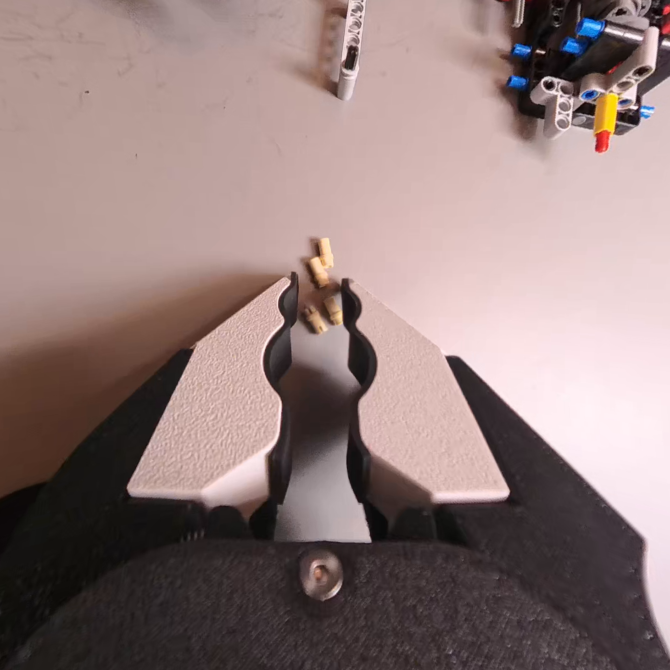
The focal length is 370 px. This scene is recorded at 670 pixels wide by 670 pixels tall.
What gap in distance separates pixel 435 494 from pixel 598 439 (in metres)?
0.14

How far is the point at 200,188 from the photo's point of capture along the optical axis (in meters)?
0.15

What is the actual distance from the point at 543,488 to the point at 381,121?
15.9 cm

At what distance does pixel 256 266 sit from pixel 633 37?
0.557 feet

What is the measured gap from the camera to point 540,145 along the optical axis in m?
0.17

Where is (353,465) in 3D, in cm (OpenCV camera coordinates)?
(0.4, 3.0, 8.8)

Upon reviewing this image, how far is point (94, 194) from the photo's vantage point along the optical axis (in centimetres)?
14.5

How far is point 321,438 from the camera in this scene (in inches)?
5.99

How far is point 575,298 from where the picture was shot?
6.74 inches

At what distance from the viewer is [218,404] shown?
8.0 cm

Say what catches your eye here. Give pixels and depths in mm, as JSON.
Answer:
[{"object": "half-built lego model", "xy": [612, 26], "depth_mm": 137}, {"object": "desk", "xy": [121, 184], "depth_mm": 147}]

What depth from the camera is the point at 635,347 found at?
173 mm

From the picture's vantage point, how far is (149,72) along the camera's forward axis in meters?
0.15

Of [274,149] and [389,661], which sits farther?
[274,149]

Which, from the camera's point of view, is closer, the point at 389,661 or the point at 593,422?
the point at 389,661

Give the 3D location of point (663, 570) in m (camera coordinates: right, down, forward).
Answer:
(0.138, 0.098, 0.167)

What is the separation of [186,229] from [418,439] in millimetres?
127

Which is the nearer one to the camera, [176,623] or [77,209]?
[176,623]
